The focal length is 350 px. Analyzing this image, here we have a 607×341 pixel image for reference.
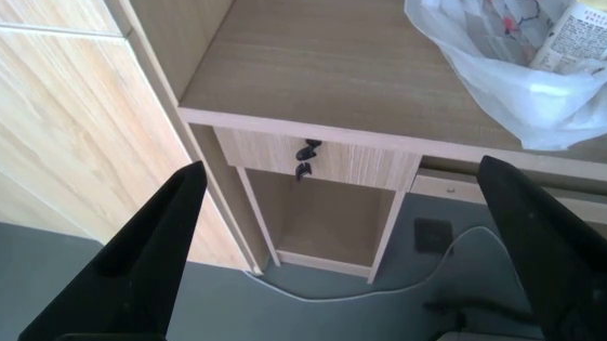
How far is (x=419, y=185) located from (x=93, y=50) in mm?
427

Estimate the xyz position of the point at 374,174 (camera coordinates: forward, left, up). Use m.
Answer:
(0.492, -0.100, -0.007)

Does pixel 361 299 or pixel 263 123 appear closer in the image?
pixel 263 123

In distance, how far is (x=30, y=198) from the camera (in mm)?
796

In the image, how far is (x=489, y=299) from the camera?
93.6 centimetres

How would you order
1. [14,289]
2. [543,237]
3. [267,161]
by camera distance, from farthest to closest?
[14,289], [267,161], [543,237]

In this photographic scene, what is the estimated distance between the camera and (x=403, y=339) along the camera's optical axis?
89.4 cm

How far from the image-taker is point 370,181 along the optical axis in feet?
1.667

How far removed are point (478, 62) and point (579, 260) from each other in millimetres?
351

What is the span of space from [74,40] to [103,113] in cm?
11.4

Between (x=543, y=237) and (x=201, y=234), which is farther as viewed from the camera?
(x=201, y=234)

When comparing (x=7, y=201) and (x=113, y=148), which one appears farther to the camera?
(x=7, y=201)

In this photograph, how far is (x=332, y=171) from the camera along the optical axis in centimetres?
50.7

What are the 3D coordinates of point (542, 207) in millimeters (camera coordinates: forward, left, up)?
(95, -66, -10)

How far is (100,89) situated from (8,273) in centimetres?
98.4

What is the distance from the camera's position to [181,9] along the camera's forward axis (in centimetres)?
42.2

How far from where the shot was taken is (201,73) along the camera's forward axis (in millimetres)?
469

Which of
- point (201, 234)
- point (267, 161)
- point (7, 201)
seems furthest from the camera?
point (7, 201)

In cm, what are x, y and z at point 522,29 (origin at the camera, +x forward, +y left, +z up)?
(47.7, -29.6, 19.0)

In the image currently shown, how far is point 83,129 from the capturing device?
0.499m

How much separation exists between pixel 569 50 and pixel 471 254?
2.504 ft

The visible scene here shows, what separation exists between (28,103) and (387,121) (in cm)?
46.8

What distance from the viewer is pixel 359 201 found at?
98.2cm
